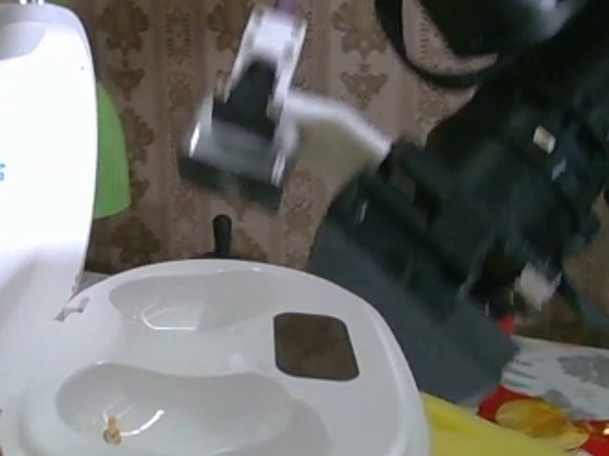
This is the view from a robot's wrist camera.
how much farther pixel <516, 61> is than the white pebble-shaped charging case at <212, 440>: 19.7 cm
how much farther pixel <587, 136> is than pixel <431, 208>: 3.9 cm
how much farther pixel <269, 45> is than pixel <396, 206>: 3.7 cm
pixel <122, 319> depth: 7.7 cm
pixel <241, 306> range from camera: 8.3 cm
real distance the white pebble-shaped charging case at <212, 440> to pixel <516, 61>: 22.6 cm
